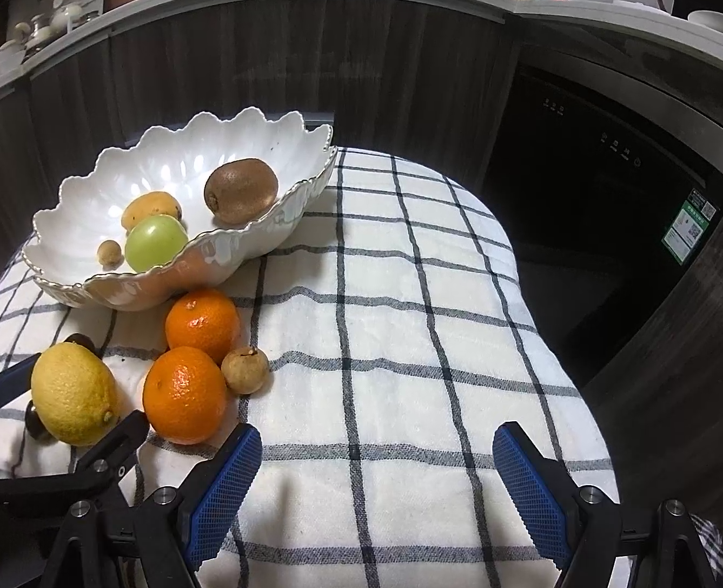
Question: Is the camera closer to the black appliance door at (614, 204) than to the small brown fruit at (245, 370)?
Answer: No

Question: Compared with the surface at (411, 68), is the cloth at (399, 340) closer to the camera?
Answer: Yes

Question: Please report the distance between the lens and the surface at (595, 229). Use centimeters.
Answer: 41.3 centimeters

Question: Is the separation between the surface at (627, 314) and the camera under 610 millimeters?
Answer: Yes

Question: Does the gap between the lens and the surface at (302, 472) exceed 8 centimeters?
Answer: Yes

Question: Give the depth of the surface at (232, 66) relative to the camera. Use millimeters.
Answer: 610 millimeters

